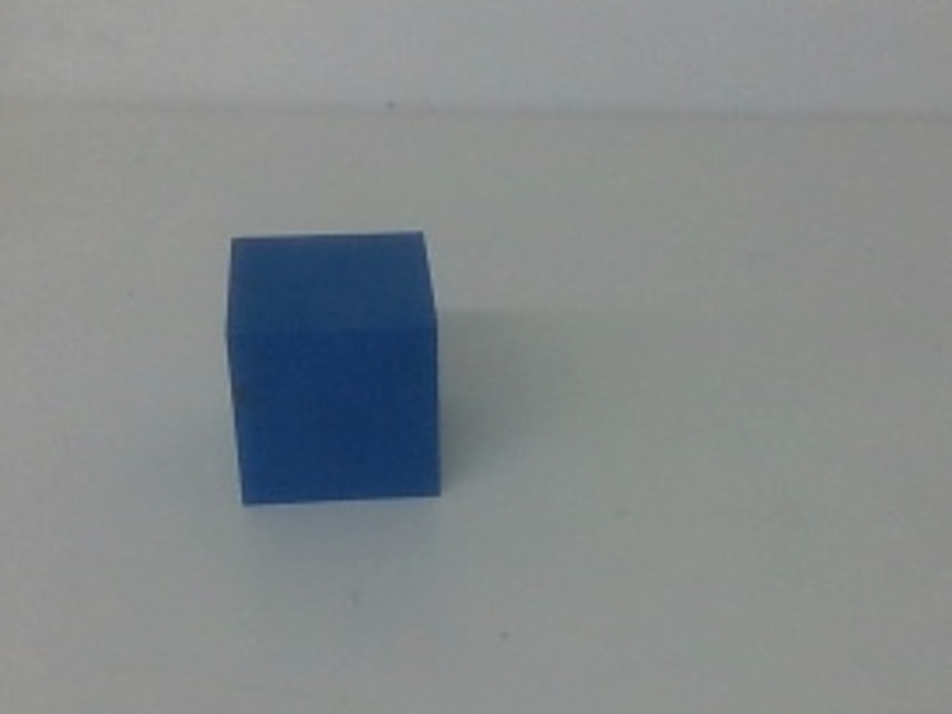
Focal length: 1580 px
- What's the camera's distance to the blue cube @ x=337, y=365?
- That's 37.9 cm.
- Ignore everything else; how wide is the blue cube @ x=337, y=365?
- Just about 4.9 cm.
